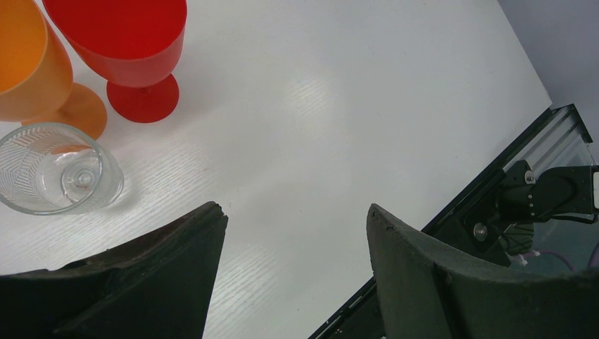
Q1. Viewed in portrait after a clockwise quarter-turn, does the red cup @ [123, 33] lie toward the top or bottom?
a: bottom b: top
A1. b: top

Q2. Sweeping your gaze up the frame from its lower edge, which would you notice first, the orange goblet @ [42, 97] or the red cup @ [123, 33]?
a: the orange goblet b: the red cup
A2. a: the orange goblet

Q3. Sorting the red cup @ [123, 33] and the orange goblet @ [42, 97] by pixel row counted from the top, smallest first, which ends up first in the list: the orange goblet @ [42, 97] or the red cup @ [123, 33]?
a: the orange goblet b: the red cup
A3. b: the red cup

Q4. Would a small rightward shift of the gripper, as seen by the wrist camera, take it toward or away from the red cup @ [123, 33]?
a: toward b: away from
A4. b: away from

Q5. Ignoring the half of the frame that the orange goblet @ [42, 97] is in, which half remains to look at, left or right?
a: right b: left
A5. a: right

